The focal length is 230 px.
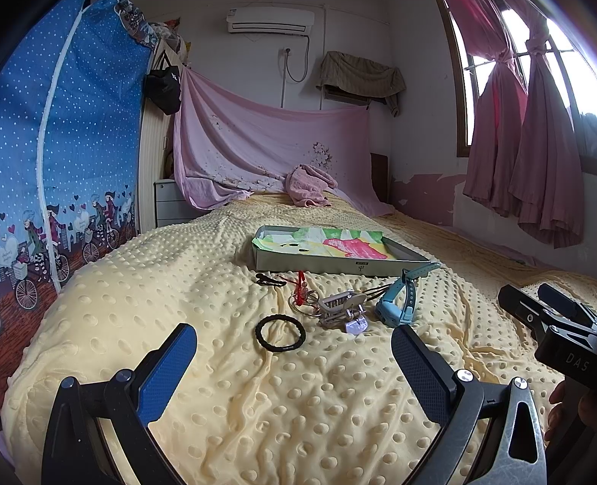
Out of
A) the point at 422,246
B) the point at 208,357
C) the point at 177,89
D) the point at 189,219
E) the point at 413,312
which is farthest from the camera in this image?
the point at 189,219

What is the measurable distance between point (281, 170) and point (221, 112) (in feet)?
2.385

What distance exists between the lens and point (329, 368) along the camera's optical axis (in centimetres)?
19.3

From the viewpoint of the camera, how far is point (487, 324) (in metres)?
0.266

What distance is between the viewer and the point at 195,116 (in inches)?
60.02

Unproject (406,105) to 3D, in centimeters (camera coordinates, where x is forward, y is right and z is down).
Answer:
(165.2, 95.4, -122.7)

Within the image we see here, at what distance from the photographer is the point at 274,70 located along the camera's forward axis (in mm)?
1689

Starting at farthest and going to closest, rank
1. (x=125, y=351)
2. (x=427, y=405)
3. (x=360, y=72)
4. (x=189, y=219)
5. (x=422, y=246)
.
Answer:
1. (x=360, y=72)
2. (x=189, y=219)
3. (x=422, y=246)
4. (x=125, y=351)
5. (x=427, y=405)

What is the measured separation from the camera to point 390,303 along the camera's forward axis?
0.292m

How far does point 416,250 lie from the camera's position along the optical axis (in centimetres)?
63.5

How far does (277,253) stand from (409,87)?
2.103 meters

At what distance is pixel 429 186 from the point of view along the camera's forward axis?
1497 millimetres

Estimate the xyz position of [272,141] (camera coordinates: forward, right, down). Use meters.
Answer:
(1.780, -0.211, -0.831)

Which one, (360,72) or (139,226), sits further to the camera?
(360,72)

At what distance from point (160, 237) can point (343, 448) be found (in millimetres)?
472

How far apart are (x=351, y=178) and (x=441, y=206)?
0.813 meters

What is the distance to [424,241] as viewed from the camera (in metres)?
1.027

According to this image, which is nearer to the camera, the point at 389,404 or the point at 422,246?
the point at 389,404

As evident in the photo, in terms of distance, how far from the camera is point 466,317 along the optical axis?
295 millimetres

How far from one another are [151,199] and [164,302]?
1.486 metres

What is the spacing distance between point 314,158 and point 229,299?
70.41 inches

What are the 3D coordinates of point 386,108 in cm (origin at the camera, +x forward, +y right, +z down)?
(187.6, 84.4, -130.6)

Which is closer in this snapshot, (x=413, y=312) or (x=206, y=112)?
(x=413, y=312)
